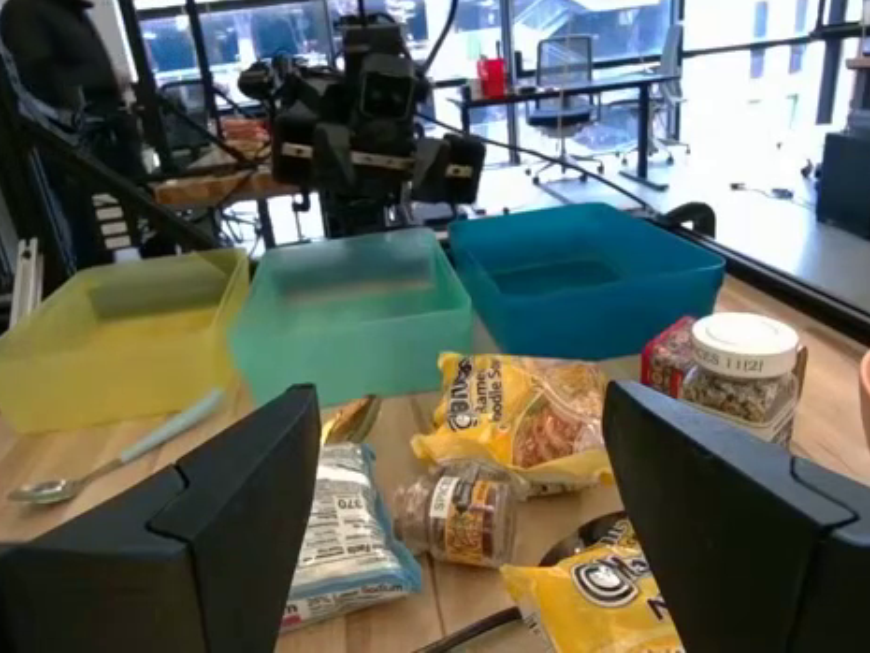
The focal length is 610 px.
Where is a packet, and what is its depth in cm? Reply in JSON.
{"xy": [590, 599], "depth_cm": 20.7}
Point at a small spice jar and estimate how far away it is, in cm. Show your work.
Position in the image: (739, 380)
Edge pixels: (692, 364), (798, 385)
Size in the image = √((798 − 692)² + (385 − 364)²) = 108 px
Real size ≈ 4.7 cm
Depth = focal length × real size ÷ size in the image = 610 × 4.7 ÷ 108 = 26.5 cm
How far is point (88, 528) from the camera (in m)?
0.060
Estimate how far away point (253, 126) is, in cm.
218.0
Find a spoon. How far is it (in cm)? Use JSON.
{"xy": [49, 493], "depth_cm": 39.6}
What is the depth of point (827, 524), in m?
0.059
